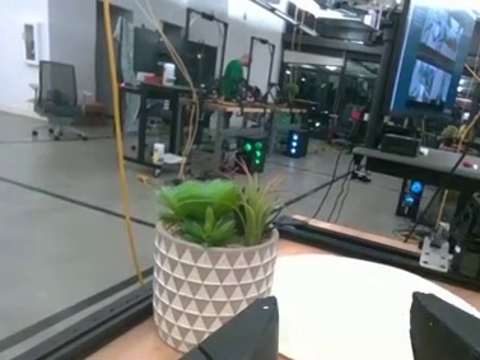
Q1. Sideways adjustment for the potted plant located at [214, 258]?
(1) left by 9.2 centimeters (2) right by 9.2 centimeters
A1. (1)

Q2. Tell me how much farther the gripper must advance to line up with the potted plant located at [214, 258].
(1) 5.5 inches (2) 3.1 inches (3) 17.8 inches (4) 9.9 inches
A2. (4)

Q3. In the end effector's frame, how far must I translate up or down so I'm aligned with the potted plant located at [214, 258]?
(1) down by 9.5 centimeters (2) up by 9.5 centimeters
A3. (1)

